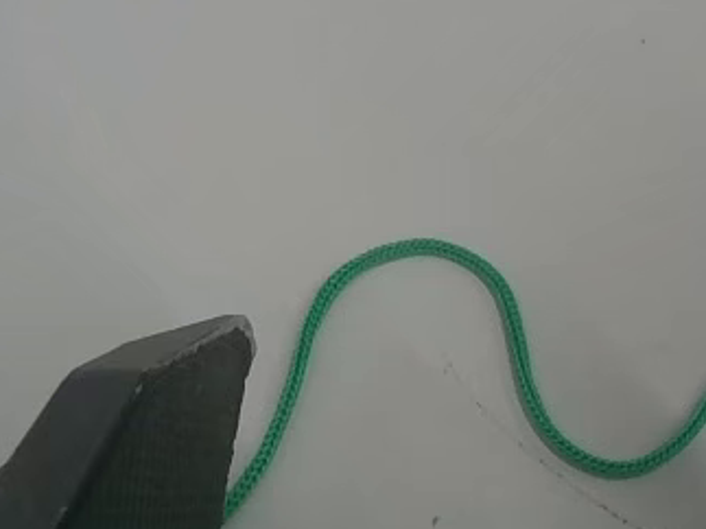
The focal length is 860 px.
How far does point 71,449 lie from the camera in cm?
6.9

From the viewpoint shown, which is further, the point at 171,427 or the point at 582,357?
the point at 582,357

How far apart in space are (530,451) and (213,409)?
0.066 metres

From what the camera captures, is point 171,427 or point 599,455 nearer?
point 171,427

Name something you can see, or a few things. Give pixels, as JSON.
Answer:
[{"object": "lace", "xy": [523, 372]}]

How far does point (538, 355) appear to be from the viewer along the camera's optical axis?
15.0 cm

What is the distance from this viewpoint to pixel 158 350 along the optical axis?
0.280 ft

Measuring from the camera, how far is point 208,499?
0.295 feet

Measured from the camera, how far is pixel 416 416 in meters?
0.144

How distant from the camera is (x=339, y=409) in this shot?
0.475 ft

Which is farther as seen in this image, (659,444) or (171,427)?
(659,444)

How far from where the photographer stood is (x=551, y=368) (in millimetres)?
148

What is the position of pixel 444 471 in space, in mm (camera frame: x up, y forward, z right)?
(-33, 138, 15)

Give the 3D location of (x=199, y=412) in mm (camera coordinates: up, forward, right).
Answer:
(-14, 87, -15)

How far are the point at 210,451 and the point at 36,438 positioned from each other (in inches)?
0.90

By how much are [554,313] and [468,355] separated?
18 mm

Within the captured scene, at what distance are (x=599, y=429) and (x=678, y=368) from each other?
0.019 meters

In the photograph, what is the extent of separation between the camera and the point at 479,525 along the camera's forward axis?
0.132 m
